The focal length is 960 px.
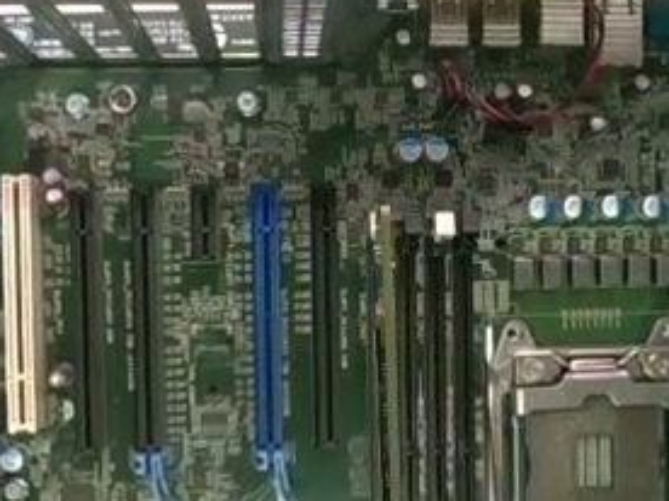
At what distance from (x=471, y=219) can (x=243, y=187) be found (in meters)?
0.080

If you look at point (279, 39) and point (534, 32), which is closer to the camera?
point (279, 39)

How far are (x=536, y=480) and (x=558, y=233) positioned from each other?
89 millimetres

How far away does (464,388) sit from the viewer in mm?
338

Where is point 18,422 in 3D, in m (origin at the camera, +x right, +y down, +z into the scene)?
(-0.105, 0.057, 0.317)

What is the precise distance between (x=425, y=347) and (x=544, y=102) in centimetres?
9.7

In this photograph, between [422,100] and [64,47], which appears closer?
[64,47]

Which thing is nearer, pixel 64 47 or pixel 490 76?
pixel 64 47

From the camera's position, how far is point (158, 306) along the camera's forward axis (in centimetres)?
33.0

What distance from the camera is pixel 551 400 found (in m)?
0.335

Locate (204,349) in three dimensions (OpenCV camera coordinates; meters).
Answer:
(-0.045, 0.035, 0.335)

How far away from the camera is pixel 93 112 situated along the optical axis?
33.5cm

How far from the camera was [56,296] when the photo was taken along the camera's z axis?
0.332 m

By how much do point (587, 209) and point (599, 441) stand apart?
0.084 meters

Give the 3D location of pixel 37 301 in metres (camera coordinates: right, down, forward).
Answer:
(-0.100, 0.017, 0.325)

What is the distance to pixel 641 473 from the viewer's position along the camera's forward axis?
0.340m

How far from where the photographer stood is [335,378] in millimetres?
336

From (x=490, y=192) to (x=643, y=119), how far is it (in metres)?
0.062

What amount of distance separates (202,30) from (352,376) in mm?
129

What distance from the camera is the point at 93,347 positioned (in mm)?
325

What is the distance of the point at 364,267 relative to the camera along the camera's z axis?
33.9 centimetres
